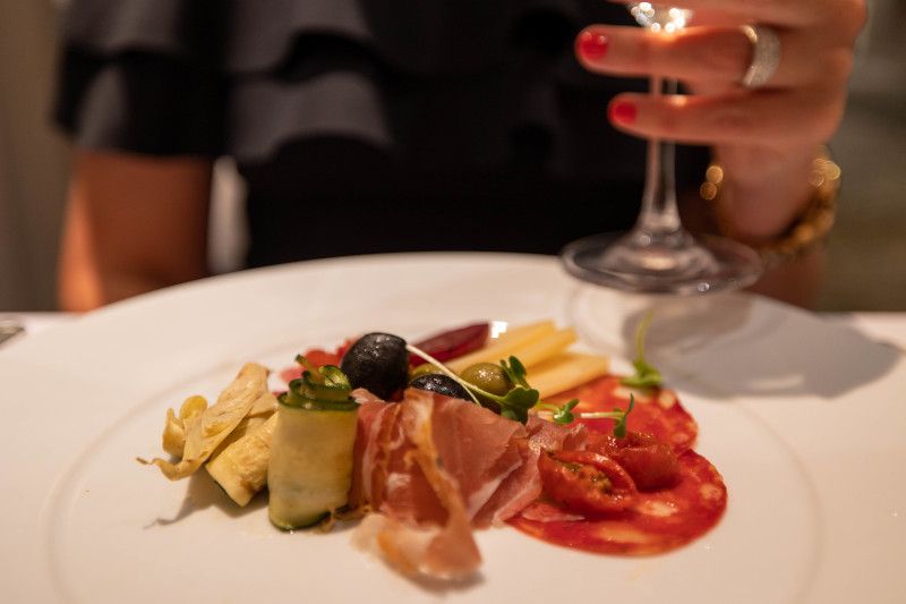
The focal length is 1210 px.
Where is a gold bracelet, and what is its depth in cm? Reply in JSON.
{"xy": [800, 227], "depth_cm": 58.8}
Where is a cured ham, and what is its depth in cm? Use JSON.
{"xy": [443, 477], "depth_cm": 34.7}
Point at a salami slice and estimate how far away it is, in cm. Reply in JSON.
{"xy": [641, 520], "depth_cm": 36.0}
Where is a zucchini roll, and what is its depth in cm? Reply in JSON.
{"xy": [313, 448], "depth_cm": 35.5}
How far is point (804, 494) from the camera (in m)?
0.366
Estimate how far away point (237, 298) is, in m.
0.506
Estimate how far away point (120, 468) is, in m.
0.382
